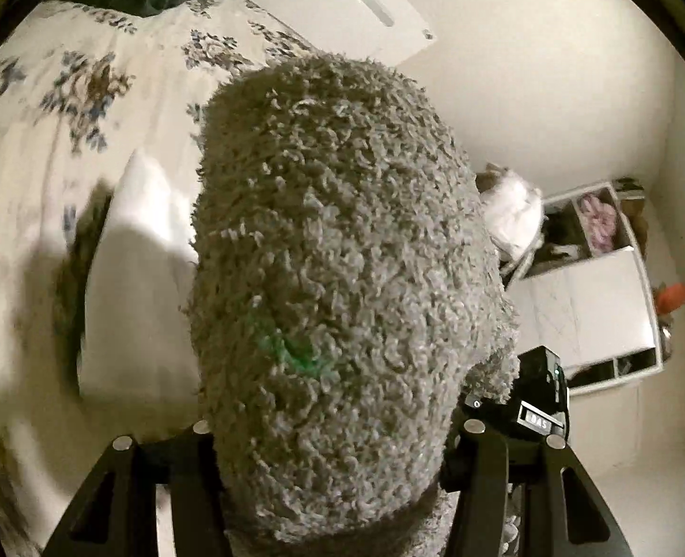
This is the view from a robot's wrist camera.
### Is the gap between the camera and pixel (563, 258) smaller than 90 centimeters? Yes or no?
No.

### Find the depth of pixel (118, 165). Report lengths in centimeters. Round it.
Looks like 37 centimeters.

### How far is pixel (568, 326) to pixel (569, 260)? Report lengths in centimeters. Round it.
About 68 centimeters apart.

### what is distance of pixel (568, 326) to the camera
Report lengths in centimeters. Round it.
Looks like 196 centimeters.

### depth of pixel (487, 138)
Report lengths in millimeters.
Approximately 1743 millimeters.

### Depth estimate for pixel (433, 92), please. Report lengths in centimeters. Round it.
Pixel (433, 92) sits about 143 centimeters away.

